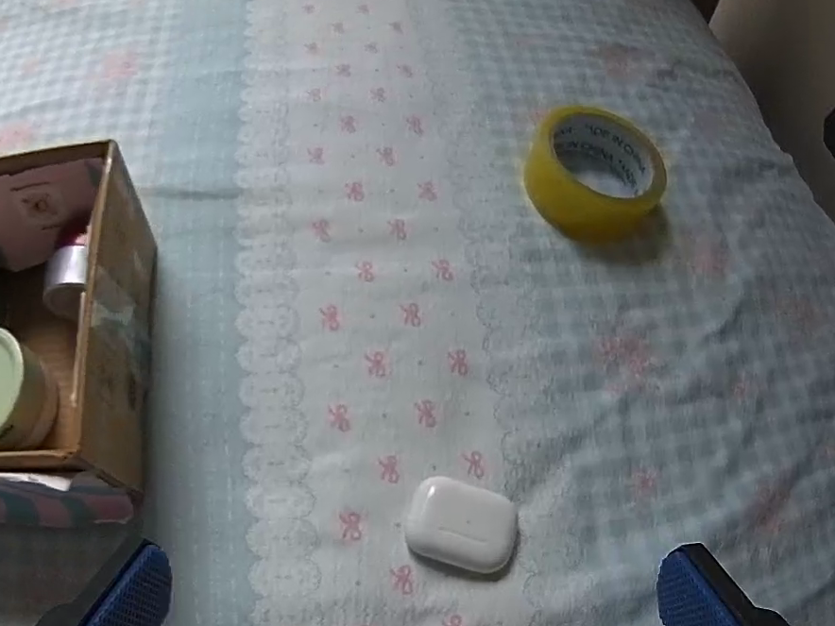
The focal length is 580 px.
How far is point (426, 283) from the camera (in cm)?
34.9
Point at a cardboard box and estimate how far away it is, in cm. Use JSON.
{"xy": [115, 332], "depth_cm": 25.4}
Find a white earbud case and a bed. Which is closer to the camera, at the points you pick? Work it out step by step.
White earbud case: pixel (462, 528), depth ≈ 29.1 cm
Bed: pixel (701, 389), depth ≈ 34.4 cm
Depths: 29.1 < 34.4
Answer: white earbud case
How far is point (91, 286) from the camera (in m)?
0.222
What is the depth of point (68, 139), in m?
0.351
